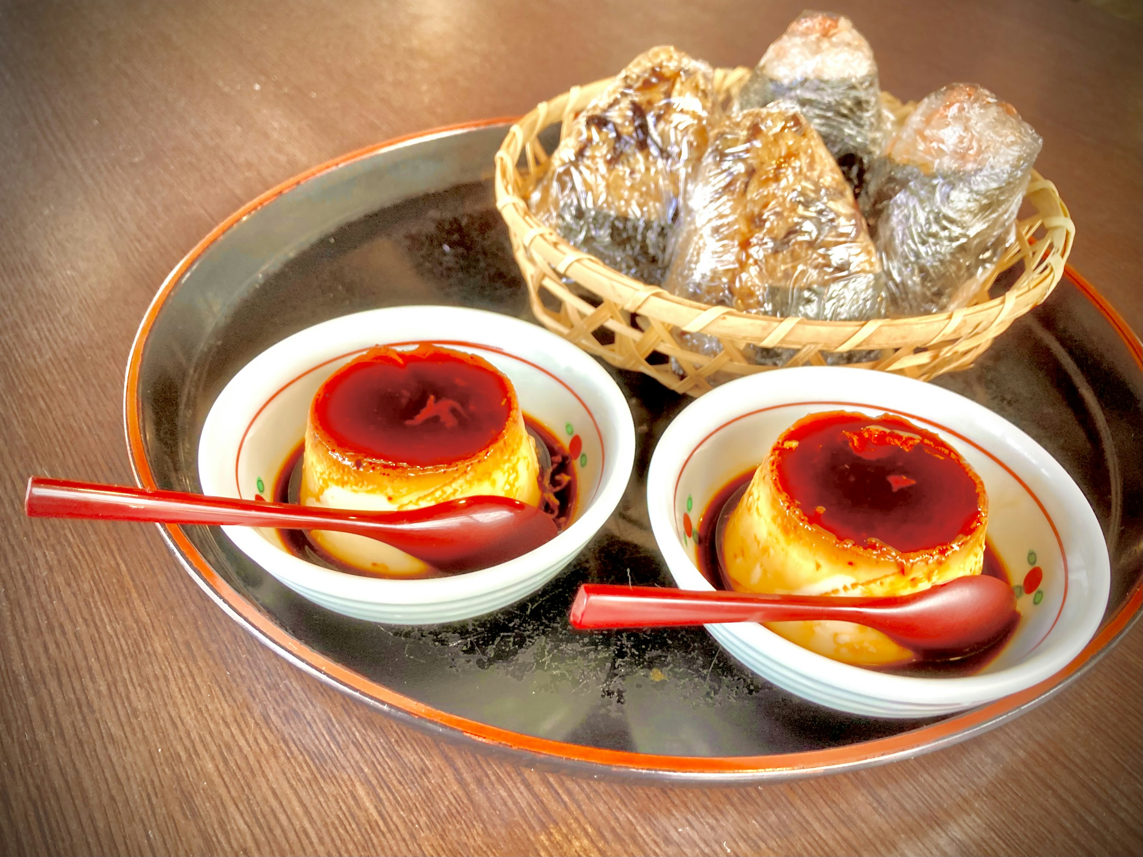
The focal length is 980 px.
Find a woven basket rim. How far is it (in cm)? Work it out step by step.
Location: (759, 322)
Opposite edges: (499, 208), (1043, 300)
Span in the image = √((1043 − 499)² + (300 − 208)²) = 552 px
Real span ≈ 17.2 cm
Depth = focal length × real span / span in the image = 980 × 17.2 / 552 = 30.5 cm
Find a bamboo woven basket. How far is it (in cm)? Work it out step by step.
Location: (660, 311)
Opposite edges: (518, 261), (1039, 302)
Span in the image = √((1039 − 518)² + (302 − 261)²) = 523 px
Real span ≈ 17.3 cm
Depth = focal length × real span / span in the image = 980 × 17.3 / 523 = 32.4 cm
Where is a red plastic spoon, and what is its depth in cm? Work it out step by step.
Location: (404, 531)
Opposite edges: (24, 500), (554, 536)
Span in the image = √((554 − 24)² + (536 − 500)²) = 531 px
Real span ≈ 14.4 cm
Depth = focal length × real span / span in the image = 980 × 14.4 / 531 = 26.6 cm
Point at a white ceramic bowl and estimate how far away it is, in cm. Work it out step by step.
Location: (1014, 531)
Opposite edges: (661, 442), (1103, 610)
Span in the image = √((1103 − 661)² + (610 − 442)²) = 473 px
Real span ≈ 14.1 cm
Depth = focal length × real span / span in the image = 980 × 14.1 / 473 = 29.2 cm
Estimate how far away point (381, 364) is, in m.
0.304
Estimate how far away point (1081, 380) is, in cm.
37.6
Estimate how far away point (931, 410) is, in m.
0.310
